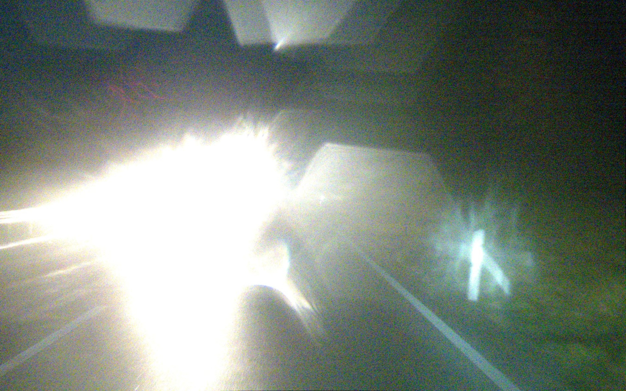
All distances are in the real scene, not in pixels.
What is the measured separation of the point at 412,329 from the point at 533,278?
213 inches

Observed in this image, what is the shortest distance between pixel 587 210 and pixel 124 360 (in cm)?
1331

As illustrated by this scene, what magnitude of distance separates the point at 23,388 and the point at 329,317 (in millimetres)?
4740

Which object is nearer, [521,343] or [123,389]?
[123,389]

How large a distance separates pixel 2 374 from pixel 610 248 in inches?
423

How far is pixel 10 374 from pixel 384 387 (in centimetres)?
288

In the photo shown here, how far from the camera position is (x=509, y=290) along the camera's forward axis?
47.5 feet

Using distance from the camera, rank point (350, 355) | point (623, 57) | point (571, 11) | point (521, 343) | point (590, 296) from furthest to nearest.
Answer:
1. point (571, 11)
2. point (623, 57)
3. point (590, 296)
4. point (521, 343)
5. point (350, 355)

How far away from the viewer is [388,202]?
52.0 m

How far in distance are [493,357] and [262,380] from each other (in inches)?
86.6

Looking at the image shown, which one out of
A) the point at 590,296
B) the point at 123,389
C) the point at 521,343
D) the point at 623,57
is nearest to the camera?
the point at 123,389

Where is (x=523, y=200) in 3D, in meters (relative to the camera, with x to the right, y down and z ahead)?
(5.34, 0.23, 28.05)

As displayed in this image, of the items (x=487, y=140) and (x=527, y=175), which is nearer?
(x=527, y=175)

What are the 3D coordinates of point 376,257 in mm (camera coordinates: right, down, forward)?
(1265, 1278, 21624)

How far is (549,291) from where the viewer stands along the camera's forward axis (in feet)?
47.2

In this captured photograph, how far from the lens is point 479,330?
11193 millimetres

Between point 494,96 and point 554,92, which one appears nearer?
point 554,92

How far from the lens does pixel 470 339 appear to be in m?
10.6

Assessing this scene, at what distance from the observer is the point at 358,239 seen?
28107 mm

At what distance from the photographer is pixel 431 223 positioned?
33.6m

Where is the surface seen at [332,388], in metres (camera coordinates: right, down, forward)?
(0.16, 1.42, 8.14)

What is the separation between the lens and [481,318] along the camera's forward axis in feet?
40.0

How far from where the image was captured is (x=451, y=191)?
39333 mm
